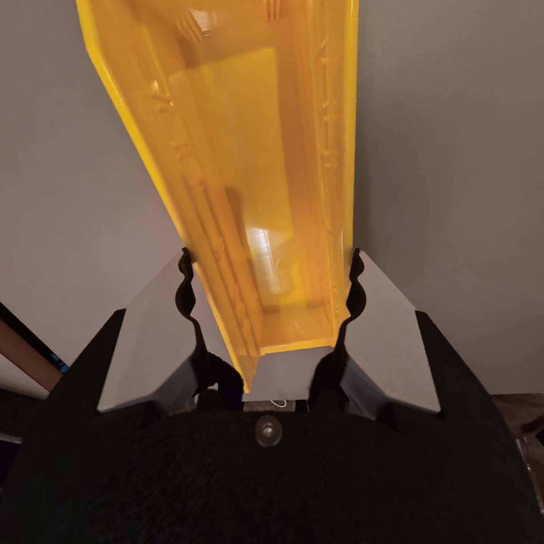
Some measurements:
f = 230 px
Input: Report the depth value at the point at (267, 399).
A: 191 mm B: 419 mm
Output: B
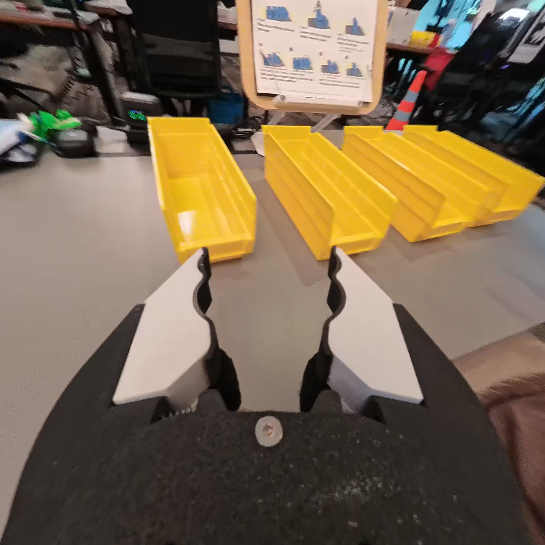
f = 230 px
Input: Report the depth value at the point at (175, 329).
A: 130 mm B: 48 mm C: 79 mm D: 29 mm
Output: C
